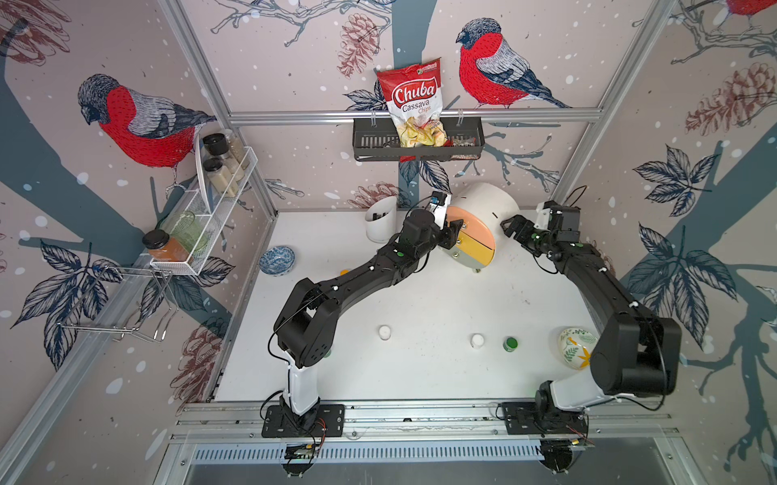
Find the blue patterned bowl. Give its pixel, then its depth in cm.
(277, 260), 104.8 cm
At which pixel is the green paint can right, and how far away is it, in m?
(510, 344), 0.839 m
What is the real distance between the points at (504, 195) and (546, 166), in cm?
35.6
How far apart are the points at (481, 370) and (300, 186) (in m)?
0.924
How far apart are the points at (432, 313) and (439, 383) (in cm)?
20.1
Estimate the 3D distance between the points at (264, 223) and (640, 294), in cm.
132.7
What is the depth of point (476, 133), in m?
0.948
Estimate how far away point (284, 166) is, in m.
1.119
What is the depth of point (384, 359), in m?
0.854
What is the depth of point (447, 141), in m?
0.916
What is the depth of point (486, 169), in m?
1.159
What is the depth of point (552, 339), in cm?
88.1
